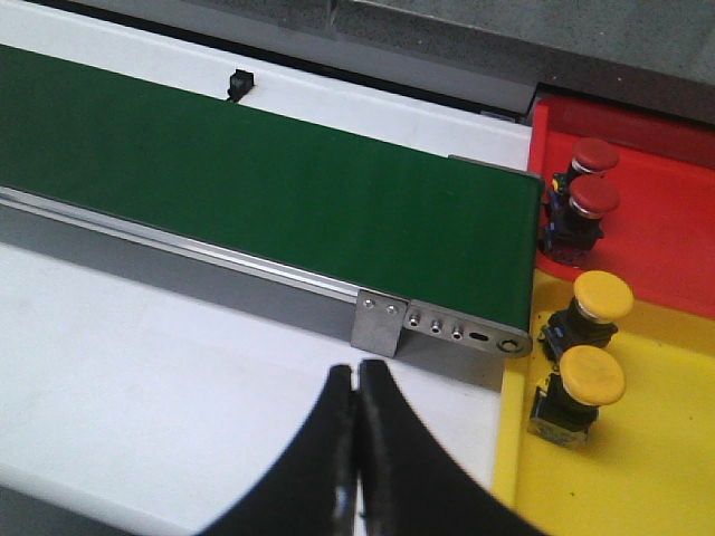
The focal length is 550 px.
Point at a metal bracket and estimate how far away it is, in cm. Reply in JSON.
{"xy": [378, 312], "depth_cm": 36.3}
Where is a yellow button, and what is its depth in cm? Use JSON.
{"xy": [594, 379], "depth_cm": 31.8}
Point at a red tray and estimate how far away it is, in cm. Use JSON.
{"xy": [659, 242], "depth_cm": 49.6}
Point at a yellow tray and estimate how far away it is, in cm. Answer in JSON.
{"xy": [641, 479], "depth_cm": 35.7}
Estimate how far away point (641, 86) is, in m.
0.526
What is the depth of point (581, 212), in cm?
42.0
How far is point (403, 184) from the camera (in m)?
0.418
